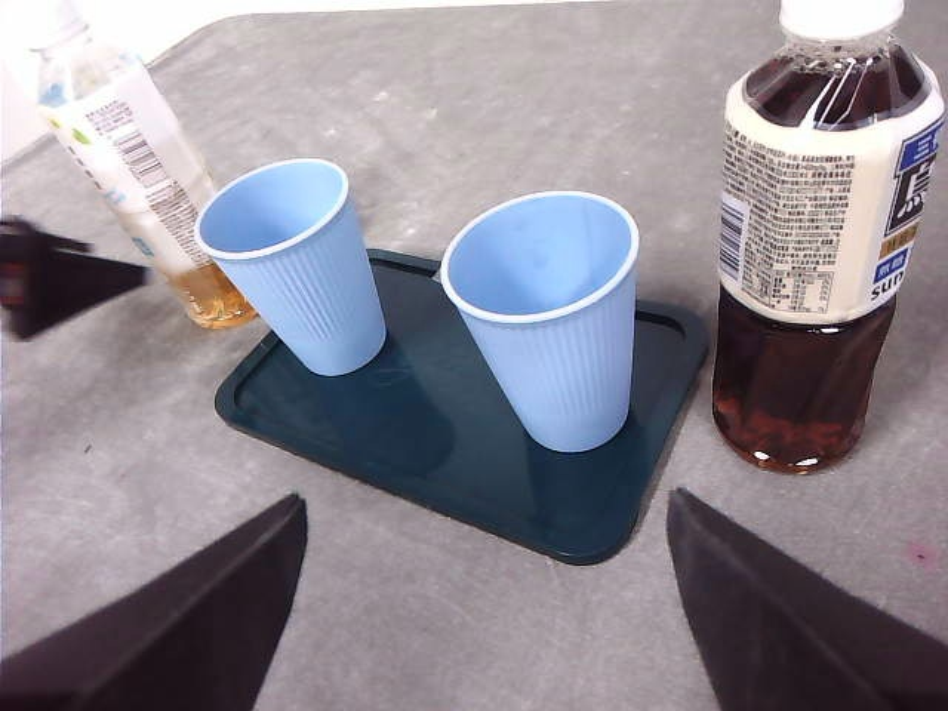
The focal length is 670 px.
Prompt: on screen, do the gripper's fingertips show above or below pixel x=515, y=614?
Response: The gripper's fingertips appear above pixel x=515, y=614 in the frame.

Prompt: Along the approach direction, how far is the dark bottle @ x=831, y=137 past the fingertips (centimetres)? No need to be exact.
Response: 9cm or so.

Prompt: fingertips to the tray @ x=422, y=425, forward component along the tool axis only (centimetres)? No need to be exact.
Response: Looks like 22cm.

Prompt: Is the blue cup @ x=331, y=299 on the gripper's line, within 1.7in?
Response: nope

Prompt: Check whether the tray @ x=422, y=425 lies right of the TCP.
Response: nope

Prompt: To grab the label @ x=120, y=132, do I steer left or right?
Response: I'd say left.

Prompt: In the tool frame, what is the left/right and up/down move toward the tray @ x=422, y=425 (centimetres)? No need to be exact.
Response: Move 3cm left and 10cm down.

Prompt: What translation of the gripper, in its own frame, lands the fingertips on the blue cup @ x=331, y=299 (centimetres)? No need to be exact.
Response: It's 8cm left, 3cm down and 24cm forward.

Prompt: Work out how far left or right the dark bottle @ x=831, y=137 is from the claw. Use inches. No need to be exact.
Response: Close to 4in right.

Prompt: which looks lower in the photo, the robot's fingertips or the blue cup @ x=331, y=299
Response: The robot's fingertips are lower in the photo.

